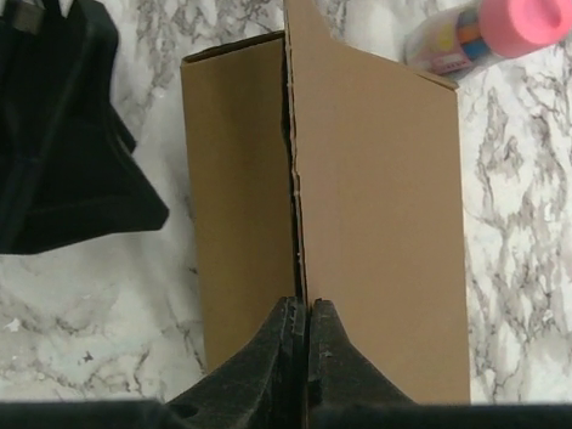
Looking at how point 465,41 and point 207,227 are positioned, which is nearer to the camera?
point 207,227

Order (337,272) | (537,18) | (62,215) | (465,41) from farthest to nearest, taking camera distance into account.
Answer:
(465,41) → (537,18) → (62,215) → (337,272)

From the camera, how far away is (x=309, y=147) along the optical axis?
0.156 meters

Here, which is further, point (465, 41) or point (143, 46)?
point (143, 46)

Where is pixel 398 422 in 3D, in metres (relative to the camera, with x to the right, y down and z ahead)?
(0.007, 0.013, 0.031)

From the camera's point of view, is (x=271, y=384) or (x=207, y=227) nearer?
(x=271, y=384)

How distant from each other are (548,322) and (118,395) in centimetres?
34.0

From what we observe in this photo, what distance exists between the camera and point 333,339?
10.5 cm

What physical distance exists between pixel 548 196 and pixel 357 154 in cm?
28.9

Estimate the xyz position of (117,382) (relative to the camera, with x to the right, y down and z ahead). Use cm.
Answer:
(-10.7, 10.8, 34.1)

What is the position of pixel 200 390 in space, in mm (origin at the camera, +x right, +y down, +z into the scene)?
(-13, 28, 82)

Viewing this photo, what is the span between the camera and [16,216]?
19.9 cm

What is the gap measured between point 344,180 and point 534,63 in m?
0.307

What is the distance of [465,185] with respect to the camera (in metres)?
0.399

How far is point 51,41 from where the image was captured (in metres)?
0.177

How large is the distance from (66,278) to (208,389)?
27.9cm

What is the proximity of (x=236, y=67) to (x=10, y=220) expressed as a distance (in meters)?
0.102

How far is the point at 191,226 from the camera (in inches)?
13.74

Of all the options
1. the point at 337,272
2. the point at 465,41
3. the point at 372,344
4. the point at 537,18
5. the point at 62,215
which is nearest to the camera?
the point at 337,272

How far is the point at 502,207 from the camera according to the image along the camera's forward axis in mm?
408

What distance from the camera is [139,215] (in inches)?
9.95

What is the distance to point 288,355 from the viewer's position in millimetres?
102

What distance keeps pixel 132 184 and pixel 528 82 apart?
327 mm
